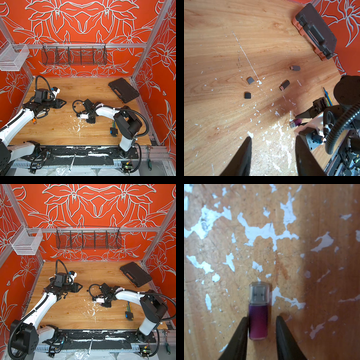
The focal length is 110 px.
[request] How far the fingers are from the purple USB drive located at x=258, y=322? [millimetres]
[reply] 4 millimetres, roughly.
